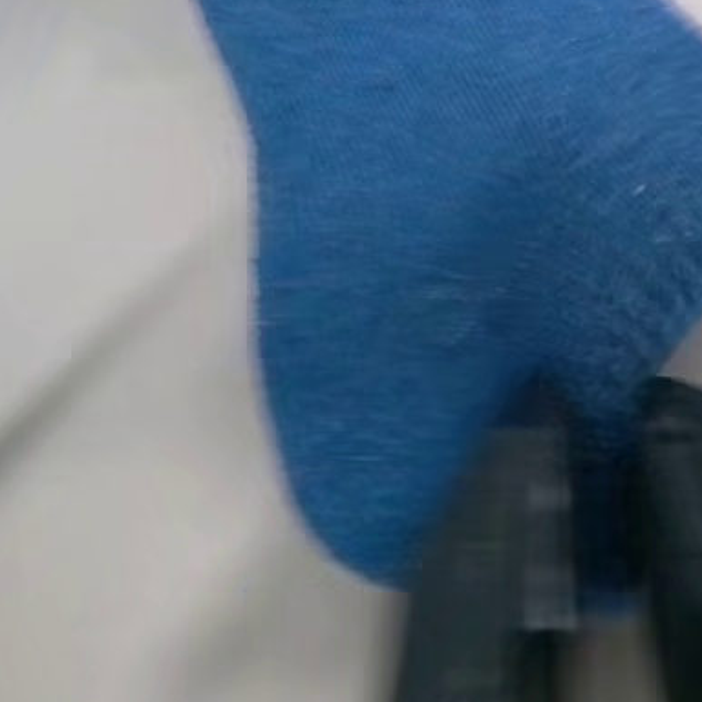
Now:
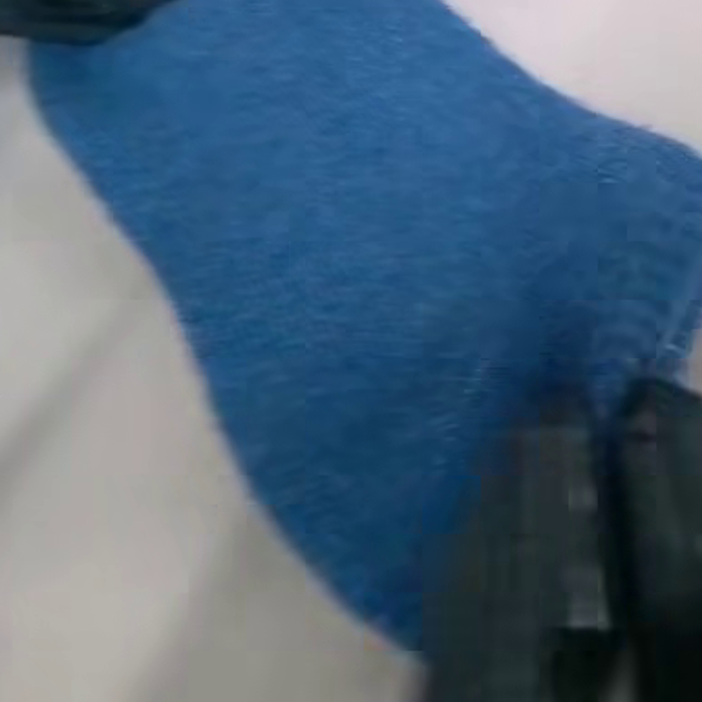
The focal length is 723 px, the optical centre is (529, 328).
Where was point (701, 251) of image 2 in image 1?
moved
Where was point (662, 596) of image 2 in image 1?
on the gripper
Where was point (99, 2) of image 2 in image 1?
out of view
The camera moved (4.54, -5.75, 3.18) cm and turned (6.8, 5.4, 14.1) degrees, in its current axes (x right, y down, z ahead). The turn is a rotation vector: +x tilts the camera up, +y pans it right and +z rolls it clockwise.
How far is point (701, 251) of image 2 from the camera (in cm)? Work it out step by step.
In image 1: it moved, so can't triangulate
Depth: about 9.8 cm
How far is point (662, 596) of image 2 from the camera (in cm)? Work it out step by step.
In image 1: it moves with the camera, so can't triangulate
Depth: about 5.9 cm
